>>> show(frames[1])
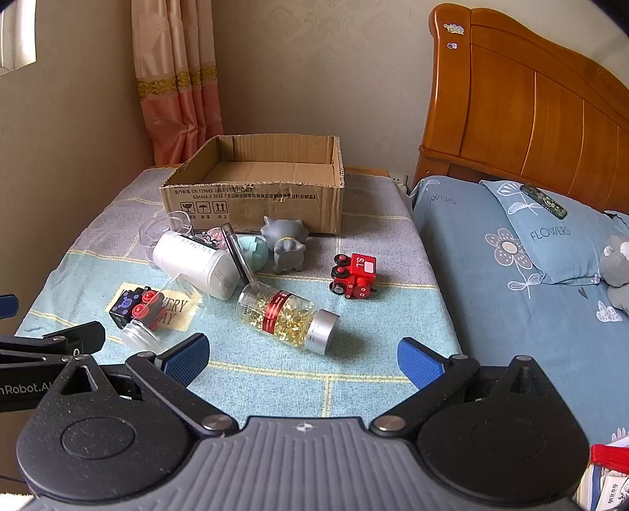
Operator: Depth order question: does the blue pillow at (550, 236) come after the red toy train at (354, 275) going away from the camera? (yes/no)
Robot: yes
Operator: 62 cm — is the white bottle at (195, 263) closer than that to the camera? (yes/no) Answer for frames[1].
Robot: yes
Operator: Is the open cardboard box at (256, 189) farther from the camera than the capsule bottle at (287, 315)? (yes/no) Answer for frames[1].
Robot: yes
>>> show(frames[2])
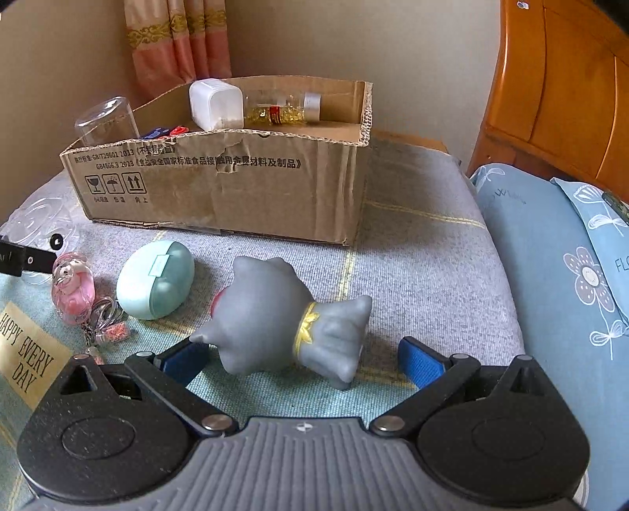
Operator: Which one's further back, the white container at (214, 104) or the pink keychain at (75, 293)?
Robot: the white container
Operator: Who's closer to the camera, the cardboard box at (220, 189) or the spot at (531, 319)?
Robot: the cardboard box at (220, 189)
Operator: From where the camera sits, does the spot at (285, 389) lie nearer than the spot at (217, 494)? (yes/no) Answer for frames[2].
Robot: no
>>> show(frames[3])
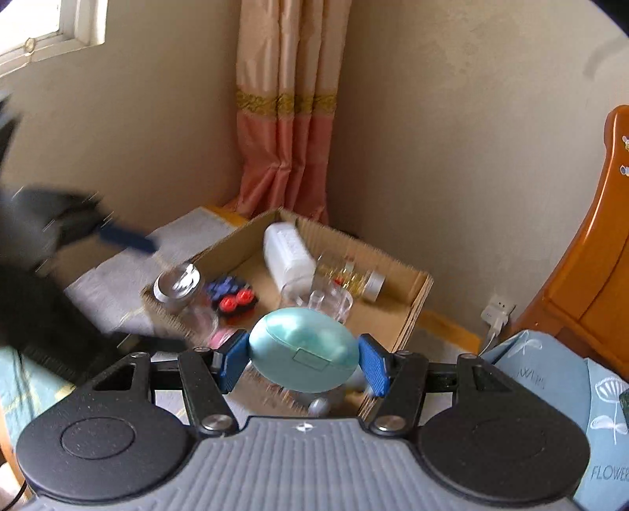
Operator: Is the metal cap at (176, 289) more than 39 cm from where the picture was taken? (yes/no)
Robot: no
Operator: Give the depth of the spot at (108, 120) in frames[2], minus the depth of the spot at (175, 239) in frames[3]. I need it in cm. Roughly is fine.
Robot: -30 cm
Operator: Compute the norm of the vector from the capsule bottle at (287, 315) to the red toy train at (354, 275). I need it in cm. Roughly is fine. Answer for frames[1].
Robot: 10 cm
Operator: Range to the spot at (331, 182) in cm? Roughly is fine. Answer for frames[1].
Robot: 51 cm
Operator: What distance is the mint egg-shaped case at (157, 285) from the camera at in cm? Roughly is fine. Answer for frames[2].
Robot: 15 cm
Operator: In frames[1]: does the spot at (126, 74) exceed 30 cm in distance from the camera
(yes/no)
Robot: yes
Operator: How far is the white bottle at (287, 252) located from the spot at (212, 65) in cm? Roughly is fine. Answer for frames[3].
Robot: 55 cm
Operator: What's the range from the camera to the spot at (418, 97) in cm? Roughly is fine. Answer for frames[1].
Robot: 85 cm
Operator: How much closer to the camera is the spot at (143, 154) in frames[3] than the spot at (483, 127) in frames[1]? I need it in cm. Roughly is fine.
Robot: 14 cm
